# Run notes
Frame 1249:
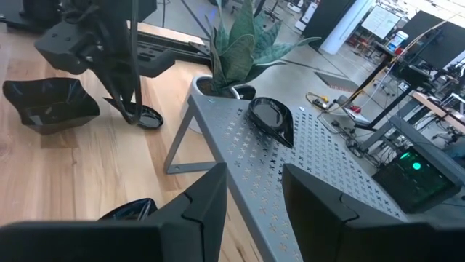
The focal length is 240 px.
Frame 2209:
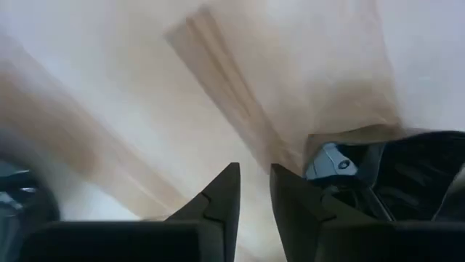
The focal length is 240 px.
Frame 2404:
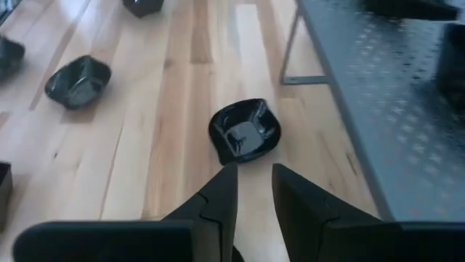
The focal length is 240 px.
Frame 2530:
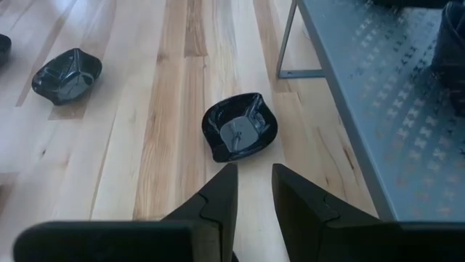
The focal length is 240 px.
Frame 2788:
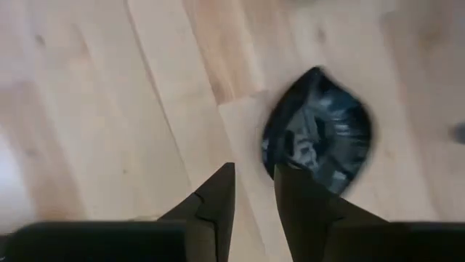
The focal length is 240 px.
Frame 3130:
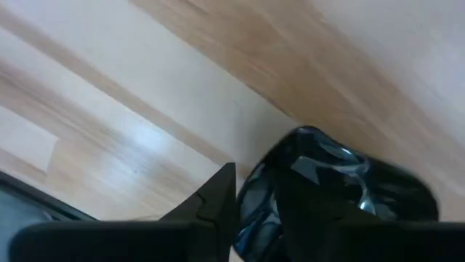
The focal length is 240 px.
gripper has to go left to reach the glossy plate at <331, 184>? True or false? false
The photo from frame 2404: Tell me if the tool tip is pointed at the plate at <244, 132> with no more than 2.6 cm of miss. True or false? false
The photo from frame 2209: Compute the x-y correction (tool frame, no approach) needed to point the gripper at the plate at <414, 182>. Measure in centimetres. 7.3 cm right / 0.3 cm down
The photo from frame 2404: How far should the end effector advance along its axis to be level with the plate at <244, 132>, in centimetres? 19.5 cm
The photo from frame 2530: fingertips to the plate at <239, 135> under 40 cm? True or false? true
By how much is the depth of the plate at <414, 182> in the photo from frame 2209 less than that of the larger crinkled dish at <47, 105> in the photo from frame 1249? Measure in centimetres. 21.5 cm
